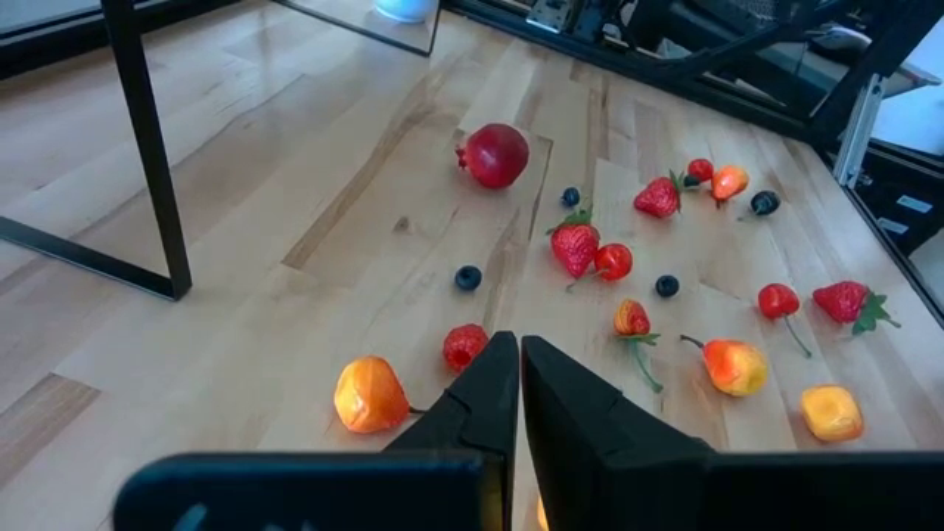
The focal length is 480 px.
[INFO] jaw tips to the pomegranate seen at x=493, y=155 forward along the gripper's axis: 0.27 metres
